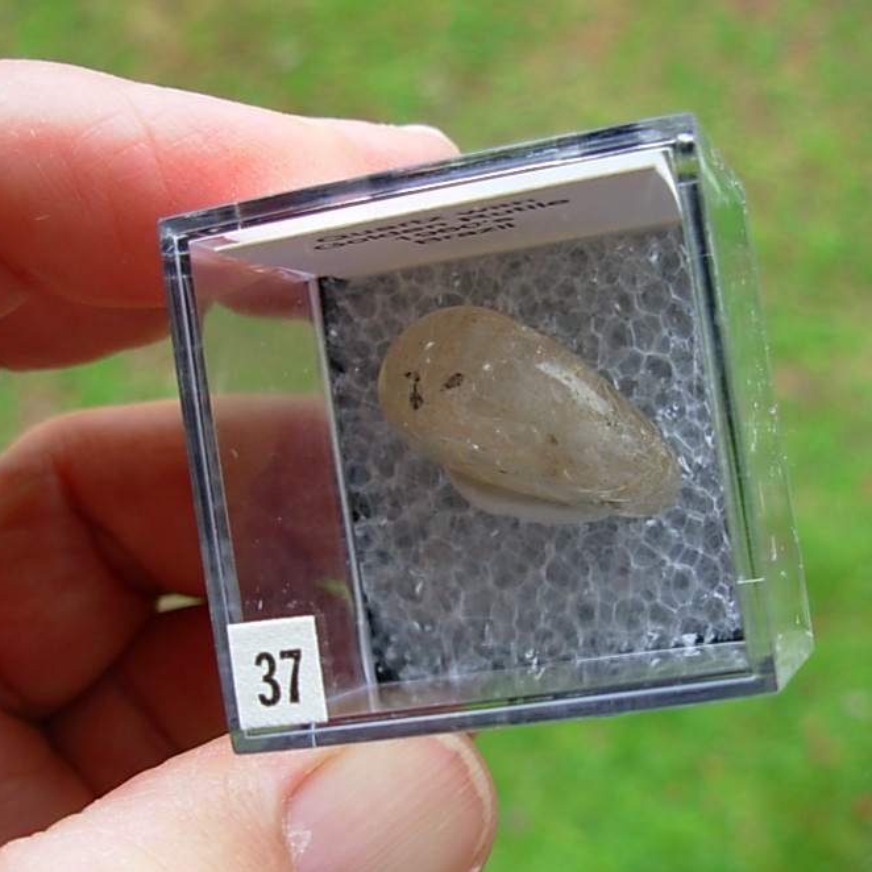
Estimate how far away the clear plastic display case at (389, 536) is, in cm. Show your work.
Edge pixels: (194, 496), (776, 403)
Real span ≈ 4.1 cm
Span in the image = √((776 - 194)² + (496 - 403)²) = 589 px
Focal length ≈ 1480 px
Distance = focal length · real span / span in the image = 1480 · 4.1 / 589 = 10.3 cm
